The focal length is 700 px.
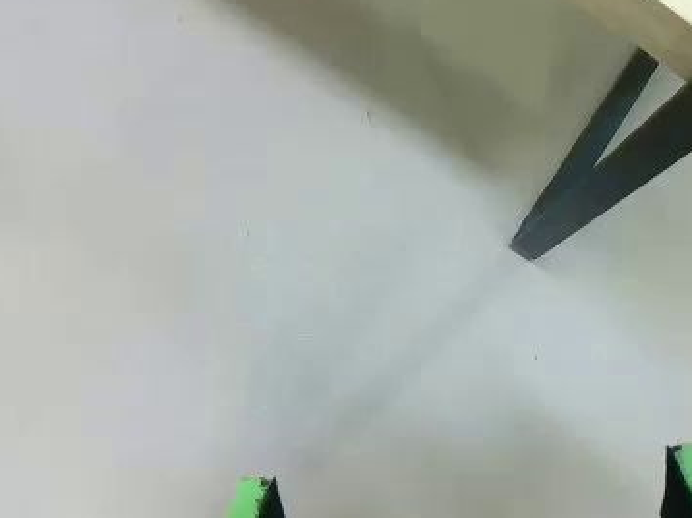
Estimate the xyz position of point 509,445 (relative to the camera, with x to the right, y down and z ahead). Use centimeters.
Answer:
(5.9, 6.9, 24.4)

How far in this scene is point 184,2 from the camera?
275 millimetres

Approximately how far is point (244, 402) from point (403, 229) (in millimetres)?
87

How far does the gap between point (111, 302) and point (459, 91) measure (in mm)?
157

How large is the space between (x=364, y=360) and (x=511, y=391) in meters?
0.055

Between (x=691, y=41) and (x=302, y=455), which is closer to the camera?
(x=691, y=41)

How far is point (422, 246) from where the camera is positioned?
0.257m

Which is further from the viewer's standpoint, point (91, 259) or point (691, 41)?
point (91, 259)

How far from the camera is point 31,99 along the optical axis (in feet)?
0.886

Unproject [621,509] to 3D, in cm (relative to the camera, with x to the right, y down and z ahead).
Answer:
(10.3, 9.6, 23.9)

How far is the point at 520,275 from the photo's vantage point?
254 mm

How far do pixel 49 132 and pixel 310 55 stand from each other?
0.112 meters

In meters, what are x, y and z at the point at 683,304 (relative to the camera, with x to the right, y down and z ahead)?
(0.132, 0.018, 0.251)

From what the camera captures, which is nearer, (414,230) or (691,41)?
(691,41)

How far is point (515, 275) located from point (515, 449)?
0.065 meters

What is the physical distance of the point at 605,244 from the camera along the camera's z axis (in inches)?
10.06

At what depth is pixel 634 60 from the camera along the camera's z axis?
267mm

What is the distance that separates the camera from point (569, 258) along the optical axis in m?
0.255

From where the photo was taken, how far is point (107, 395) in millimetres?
250

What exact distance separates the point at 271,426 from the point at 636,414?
13.8cm

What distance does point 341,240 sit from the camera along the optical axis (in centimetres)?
25.8
